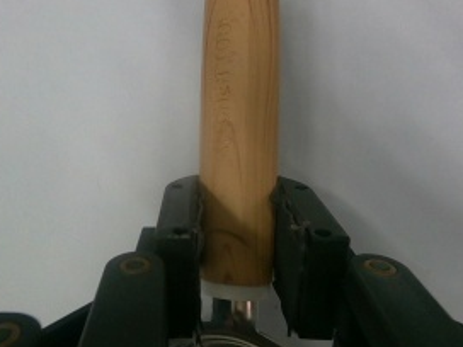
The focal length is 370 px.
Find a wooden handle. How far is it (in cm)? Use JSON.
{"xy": [240, 72], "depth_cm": 9.1}
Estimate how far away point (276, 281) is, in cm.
9.1
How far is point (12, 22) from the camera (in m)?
0.137
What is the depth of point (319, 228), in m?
0.076
